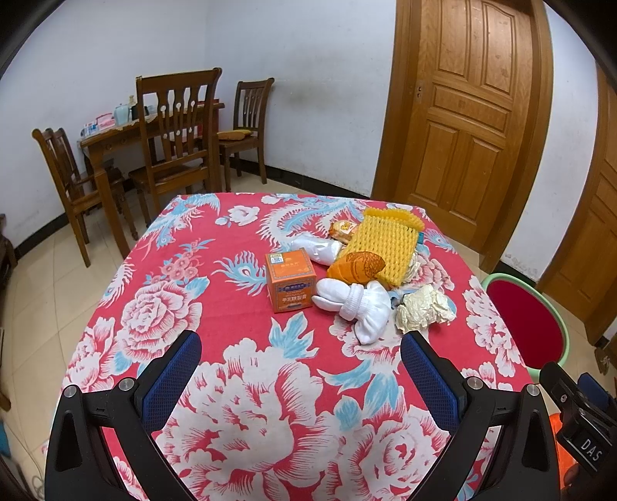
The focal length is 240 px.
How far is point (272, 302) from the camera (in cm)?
24.9
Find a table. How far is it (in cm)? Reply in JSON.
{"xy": [239, 385], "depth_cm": 18.8}
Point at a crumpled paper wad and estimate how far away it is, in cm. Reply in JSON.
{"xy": [424, 308], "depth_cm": 21.8}
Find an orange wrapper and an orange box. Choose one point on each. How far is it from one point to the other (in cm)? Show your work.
Orange wrapper: pixel (357, 266), depth ≈ 23.9 cm
Orange box: pixel (290, 280), depth ≈ 22.9 cm
Offset across the image ≈ 6.9 cm
Depth offset = 23.9 − 22.9 = 1.0 cm
Straight-line distance = √(offset across the image² + depth offset²) = √(6.9² + 1.0²) = 7.0 cm
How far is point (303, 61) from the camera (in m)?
1.265
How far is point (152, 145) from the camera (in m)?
1.845
